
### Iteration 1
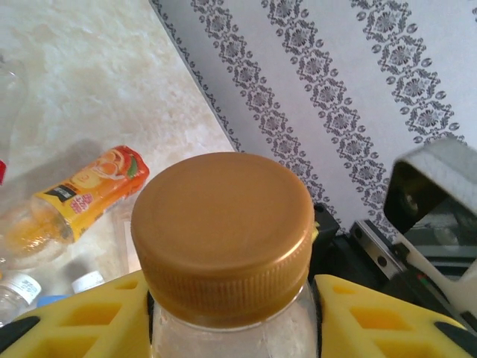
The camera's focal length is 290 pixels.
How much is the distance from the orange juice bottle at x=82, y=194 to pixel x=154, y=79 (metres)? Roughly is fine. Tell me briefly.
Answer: 0.29 metres or so.
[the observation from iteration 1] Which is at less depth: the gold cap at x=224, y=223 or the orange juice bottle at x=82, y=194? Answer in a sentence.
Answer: The nearer one is the gold cap.

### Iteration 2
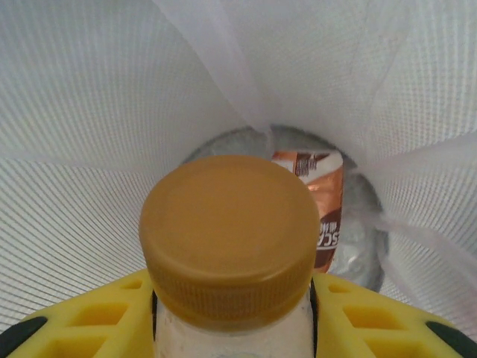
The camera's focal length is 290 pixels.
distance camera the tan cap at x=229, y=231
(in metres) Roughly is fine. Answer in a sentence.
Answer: The depth is 0.06 metres.
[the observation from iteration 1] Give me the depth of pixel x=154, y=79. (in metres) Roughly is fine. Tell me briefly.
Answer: Maybe 0.52 metres.
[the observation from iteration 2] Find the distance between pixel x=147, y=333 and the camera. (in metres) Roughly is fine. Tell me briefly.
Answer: 0.07 metres.

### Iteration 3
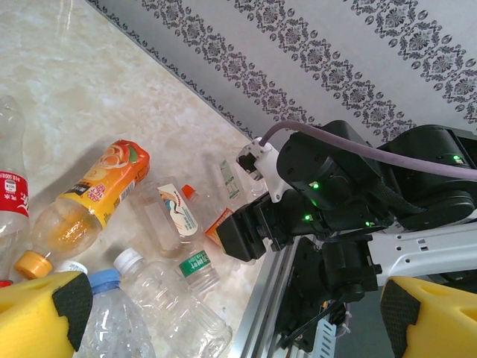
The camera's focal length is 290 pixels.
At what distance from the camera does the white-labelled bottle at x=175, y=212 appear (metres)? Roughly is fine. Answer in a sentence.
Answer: The camera is 0.39 metres from the white-labelled bottle at x=175, y=212.
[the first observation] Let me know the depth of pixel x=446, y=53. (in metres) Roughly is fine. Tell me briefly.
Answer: Approximately 0.46 metres.
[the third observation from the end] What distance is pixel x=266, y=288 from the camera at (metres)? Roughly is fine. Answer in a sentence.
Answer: The camera is 0.06 metres from pixel x=266, y=288.

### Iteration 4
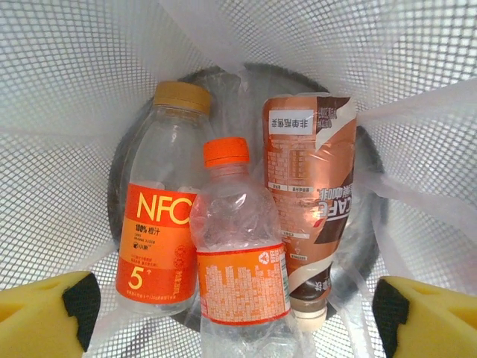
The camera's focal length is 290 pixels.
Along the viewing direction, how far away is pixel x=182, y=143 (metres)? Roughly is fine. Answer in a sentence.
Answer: I'd say 0.19 metres.
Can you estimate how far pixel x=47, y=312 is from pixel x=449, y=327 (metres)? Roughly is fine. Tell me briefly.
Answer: Estimated: 0.09 metres.
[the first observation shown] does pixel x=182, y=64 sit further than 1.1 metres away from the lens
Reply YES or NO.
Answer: NO
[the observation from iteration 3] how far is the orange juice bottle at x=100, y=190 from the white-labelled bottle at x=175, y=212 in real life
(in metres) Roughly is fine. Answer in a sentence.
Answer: I get 0.10 metres.
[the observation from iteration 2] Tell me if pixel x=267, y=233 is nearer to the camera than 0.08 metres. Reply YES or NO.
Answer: YES
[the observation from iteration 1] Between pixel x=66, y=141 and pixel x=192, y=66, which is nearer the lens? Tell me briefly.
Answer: Pixel x=66, y=141, it seems.
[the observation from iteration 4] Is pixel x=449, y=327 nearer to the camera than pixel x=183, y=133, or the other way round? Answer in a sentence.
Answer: Pixel x=449, y=327 is nearer the lens.
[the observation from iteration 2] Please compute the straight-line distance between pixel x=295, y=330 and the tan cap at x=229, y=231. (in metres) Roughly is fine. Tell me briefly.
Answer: About 0.03 metres apart.
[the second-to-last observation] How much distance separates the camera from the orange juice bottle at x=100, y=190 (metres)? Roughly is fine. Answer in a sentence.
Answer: It's 0.35 metres away.
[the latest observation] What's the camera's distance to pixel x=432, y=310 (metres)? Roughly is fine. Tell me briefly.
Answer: Roughly 0.07 metres.
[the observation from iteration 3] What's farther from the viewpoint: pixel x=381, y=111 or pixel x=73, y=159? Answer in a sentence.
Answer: The farther one is pixel x=381, y=111.
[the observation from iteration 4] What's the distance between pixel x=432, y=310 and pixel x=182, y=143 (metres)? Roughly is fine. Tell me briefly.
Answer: Around 0.16 metres.
